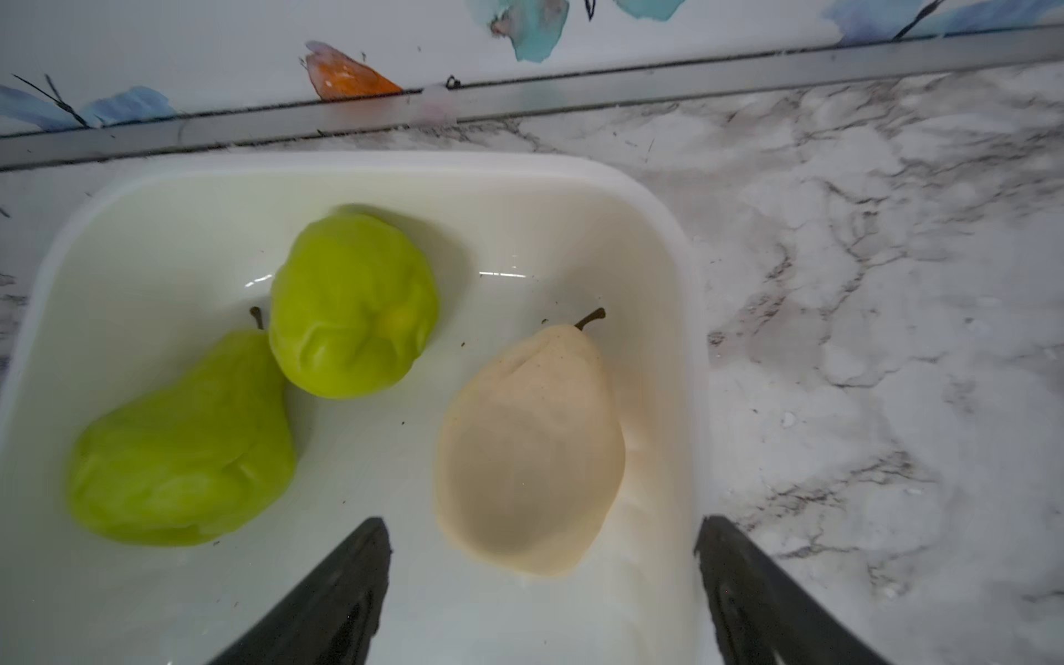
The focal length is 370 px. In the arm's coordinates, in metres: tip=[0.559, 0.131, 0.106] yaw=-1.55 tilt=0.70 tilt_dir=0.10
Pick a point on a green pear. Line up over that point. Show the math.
Green pear: pixel (183, 463)
Spot straight below the gripper: (548, 487)
Gap right in the picture: about -0.134 m
Gap up in the picture: about 0.014 m
Picture right, in the arm's axes = (cos(yaw), sin(yaw)) = (cos(-1.55), sin(-1.55)) = (0.021, -1.000)
Picture up, in the arm's axes = (-sin(yaw), cos(yaw)) = (1.000, 0.021)
Move = gap right * picture right + gap up * picture up = -0.134 * (0.021, -1.000) + 0.014 * (1.000, 0.021) = (0.011, 0.134) m
Target = tip + move = (0.559, 0.131) + (0.011, 0.134) = (0.570, 0.265) m
Distance to move = sqrt(0.011^2 + 0.134^2) = 0.134 m
Already lined up (within 0.02 m)? 0.134 >= 0.02, so no
